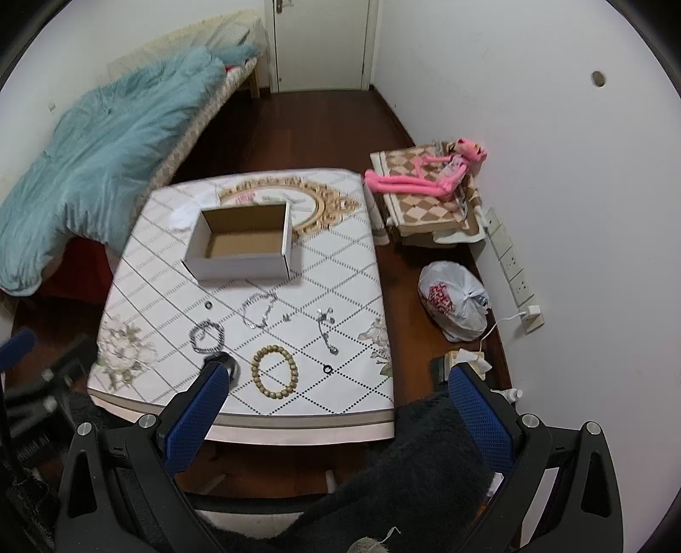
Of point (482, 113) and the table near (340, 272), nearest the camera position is the table near (340, 272).
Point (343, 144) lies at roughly 139.7 centimetres from the camera.
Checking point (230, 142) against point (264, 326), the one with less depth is point (264, 326).
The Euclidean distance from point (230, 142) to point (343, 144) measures 73.9 centimetres.
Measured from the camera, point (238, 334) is 39.3 centimetres away.
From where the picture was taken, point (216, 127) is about 154.5 centimetres away.
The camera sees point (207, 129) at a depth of 152.9 centimetres.
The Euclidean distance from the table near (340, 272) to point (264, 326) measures 15.9 centimetres.
